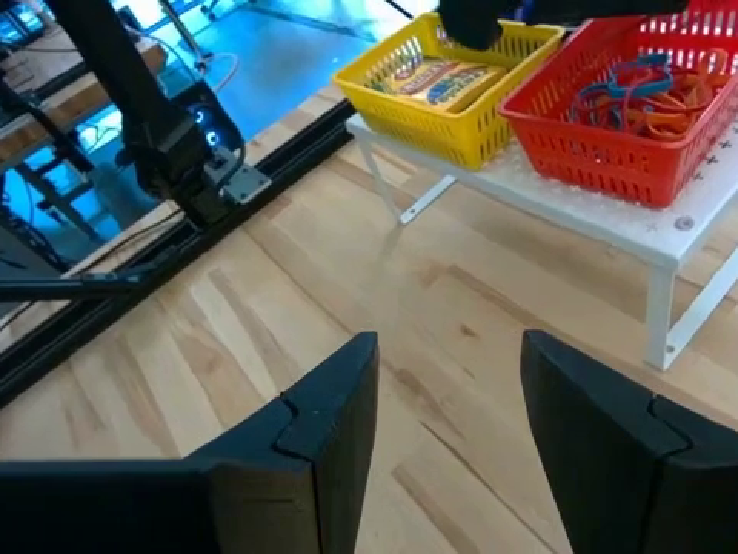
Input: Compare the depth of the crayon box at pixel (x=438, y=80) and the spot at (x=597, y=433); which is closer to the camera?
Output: the spot at (x=597, y=433)
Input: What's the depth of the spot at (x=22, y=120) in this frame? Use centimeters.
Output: 137.4 cm
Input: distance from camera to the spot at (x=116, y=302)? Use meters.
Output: 0.643 m
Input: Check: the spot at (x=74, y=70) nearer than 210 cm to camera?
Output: yes
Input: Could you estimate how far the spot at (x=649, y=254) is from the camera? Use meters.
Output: 0.264 m
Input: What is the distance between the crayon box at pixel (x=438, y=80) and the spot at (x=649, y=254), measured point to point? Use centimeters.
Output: 20.7 cm
